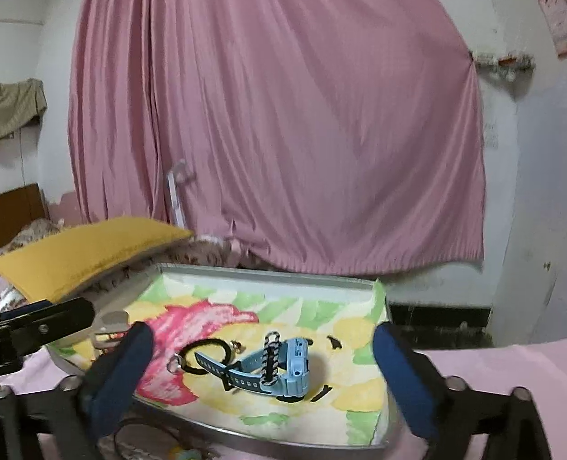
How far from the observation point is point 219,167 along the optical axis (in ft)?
4.387

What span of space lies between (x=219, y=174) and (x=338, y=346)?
3.990 feet

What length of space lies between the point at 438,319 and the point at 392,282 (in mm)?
373

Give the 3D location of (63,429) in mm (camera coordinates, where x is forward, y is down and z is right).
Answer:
(38, 49, -53)

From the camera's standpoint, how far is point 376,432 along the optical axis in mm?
158

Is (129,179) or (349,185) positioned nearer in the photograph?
(349,185)

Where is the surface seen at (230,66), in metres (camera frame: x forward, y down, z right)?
(1.170, -0.803, -0.238)

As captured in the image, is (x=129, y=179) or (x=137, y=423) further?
(x=129, y=179)

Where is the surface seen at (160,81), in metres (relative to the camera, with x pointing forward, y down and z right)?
(1.253, -0.824, -0.649)

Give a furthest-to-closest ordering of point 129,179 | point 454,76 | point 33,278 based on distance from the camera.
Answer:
point 129,179 > point 454,76 > point 33,278

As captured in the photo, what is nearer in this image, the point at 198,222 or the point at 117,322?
the point at 117,322

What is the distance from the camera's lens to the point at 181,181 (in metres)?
1.412

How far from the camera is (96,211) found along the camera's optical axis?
65.37 inches

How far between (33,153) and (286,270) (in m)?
2.489

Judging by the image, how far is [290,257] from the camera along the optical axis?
138.7cm

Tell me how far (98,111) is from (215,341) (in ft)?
5.930

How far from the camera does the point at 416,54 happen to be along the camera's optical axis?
930 mm

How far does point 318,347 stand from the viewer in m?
0.273

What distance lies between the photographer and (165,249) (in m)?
0.859

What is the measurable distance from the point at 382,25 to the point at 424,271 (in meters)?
1.170

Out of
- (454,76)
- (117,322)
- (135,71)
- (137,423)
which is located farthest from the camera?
(135,71)

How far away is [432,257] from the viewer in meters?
1.186

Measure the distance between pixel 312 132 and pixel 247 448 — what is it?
3.876 ft
